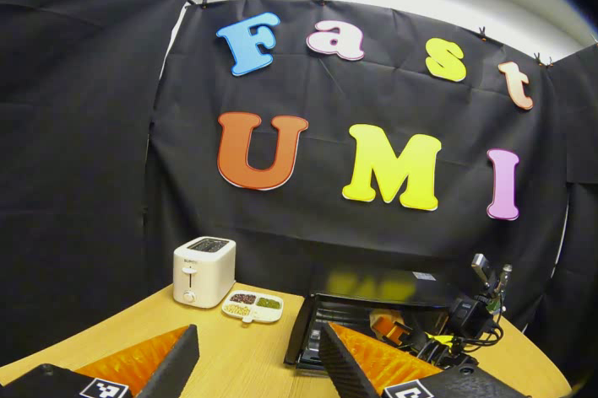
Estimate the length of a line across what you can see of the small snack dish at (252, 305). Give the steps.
True size ~ 14.4 cm
Edges: (221, 304), (282, 310)
Apparent size = sqrt((282 - 221)**2 + (310 - 304)**2) = 61 px
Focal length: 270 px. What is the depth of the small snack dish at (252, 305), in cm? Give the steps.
Distance from the camera = focal length * true size / apparent size = 270 * 14.4 / 61 = 63.7 cm
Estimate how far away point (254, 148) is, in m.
0.821
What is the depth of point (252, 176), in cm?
82.7
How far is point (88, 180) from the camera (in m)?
0.682
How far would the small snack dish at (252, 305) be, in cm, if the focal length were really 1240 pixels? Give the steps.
Distance from the camera = focal length * true size / apparent size = 1240 * 14.4 / 61 = 292.7 cm
